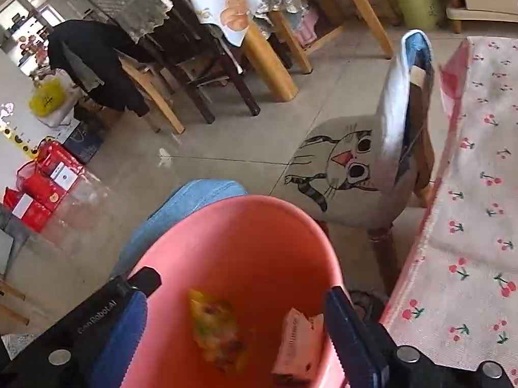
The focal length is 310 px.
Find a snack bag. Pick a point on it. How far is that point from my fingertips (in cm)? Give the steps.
Where the fingertips would meet: pixel (241, 299), depth: about 12.9 cm
Snack bag: pixel (219, 332), depth: about 29.0 cm
Ahead = object depth - fingertip depth = 29.0 - 12.9 = 16.1 cm
Right of the fingertips: about -2.0 cm
Down from the fingertips: about 8.0 cm
Straight-line distance = sqrt(ahead^2 + right^2 + down^2) = sqrt(16.1^2 + (-2.0)^2 + 8.0^2) = 18.1 cm
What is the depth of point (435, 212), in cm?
19.8
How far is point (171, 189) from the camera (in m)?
1.446
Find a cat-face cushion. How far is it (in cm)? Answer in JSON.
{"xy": [343, 172], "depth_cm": 52.9}
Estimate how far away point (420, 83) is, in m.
0.304
